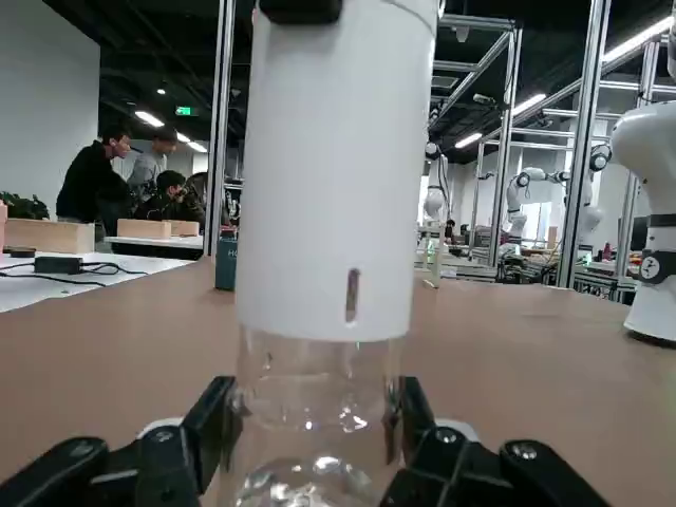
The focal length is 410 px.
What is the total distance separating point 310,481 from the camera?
116 millimetres

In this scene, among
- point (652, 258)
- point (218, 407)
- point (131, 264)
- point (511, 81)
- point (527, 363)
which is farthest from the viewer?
point (511, 81)

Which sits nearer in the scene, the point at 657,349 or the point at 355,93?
the point at 355,93

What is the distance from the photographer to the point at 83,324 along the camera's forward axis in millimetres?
511

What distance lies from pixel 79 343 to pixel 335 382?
1.416 ft

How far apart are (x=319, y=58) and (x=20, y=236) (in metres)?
1.546

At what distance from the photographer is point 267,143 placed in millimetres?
111

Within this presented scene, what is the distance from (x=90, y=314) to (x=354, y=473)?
22.05 inches

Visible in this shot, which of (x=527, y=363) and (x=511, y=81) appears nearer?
(x=527, y=363)

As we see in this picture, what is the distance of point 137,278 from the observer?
875mm

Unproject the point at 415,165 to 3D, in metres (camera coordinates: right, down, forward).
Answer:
(0.021, -0.027, 0.116)

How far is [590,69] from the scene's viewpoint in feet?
4.361

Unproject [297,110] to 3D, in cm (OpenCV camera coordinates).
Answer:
(-1.1, -3.9, 10.6)

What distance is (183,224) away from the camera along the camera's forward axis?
2.532 metres

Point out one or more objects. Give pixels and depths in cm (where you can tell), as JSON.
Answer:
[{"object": "white lid", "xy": [337, 160], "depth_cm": 10.6}, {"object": "clear bottle", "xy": [313, 407]}]

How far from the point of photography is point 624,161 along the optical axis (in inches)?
27.52

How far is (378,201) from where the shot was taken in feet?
0.361

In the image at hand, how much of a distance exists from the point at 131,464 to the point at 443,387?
0.350 m
